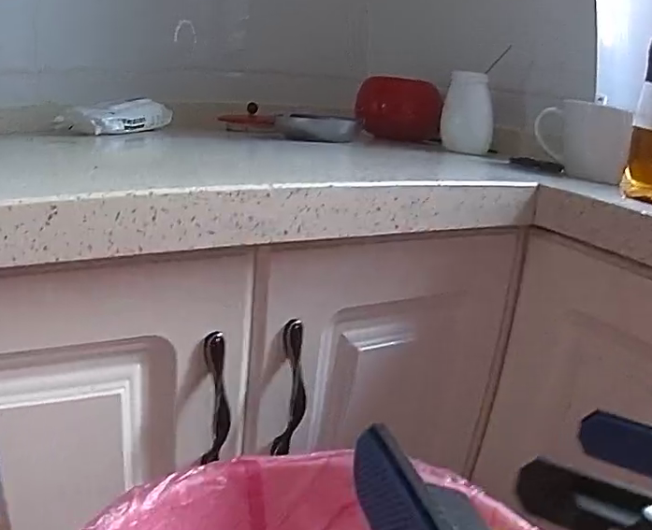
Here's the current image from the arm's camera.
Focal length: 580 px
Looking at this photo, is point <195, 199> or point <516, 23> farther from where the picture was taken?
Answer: point <516, 23>
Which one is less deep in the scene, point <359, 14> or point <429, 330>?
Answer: point <429, 330>
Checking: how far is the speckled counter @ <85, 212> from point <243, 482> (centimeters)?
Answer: 17.3 centimetres
